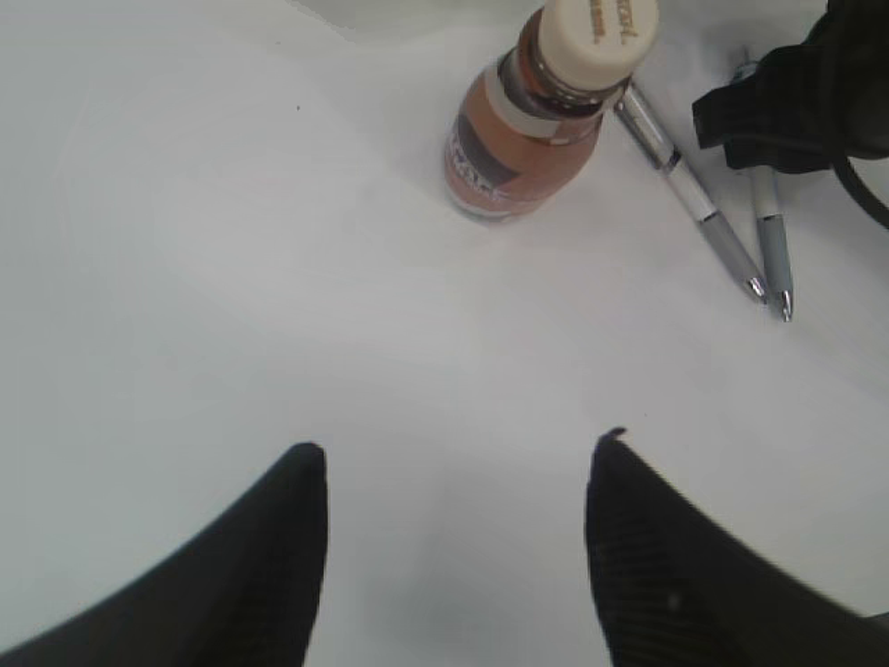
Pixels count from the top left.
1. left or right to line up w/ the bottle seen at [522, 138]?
Right
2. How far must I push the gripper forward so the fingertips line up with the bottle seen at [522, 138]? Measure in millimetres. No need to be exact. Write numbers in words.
One hundred fifty-three millimetres
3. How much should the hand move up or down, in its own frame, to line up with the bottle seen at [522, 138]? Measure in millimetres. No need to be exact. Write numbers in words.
Up: forty-two millimetres
